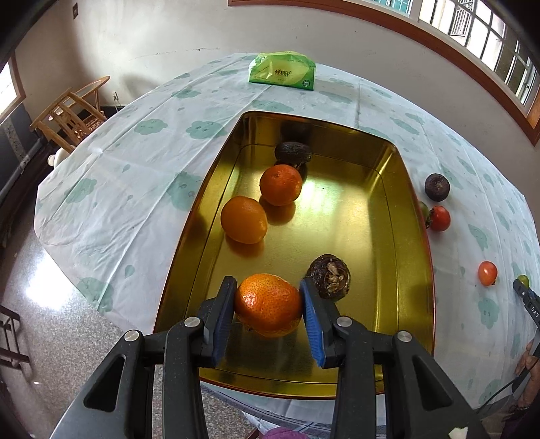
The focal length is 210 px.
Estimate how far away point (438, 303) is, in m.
0.151
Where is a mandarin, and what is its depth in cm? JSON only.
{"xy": [267, 302], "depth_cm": 9.4}
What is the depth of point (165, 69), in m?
0.892
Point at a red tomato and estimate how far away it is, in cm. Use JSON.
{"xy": [439, 214], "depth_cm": 18.2}
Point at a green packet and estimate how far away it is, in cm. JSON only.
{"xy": [289, 69], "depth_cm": 32.1}
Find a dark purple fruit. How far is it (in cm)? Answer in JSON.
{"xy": [329, 272], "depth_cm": 14.3}
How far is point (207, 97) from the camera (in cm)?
31.5
